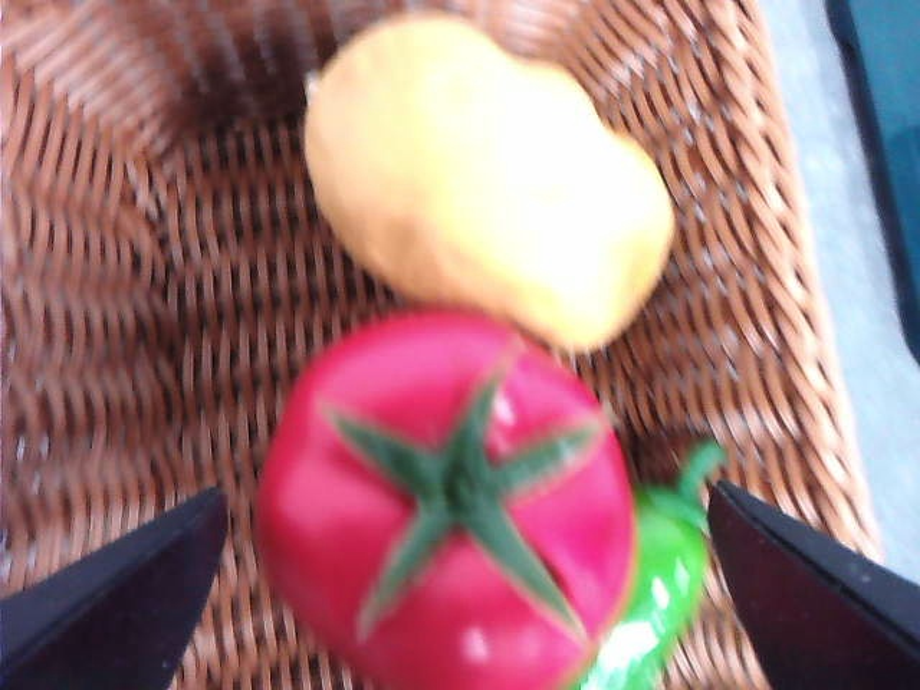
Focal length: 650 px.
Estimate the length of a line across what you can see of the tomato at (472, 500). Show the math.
Physical span ≈ 7.7 cm
Edge pixels: (258, 500), (631, 500)
Span in the image = 631 - 258 = 373 px
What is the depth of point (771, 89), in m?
0.158
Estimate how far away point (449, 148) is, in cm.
14.0
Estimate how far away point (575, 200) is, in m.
0.143
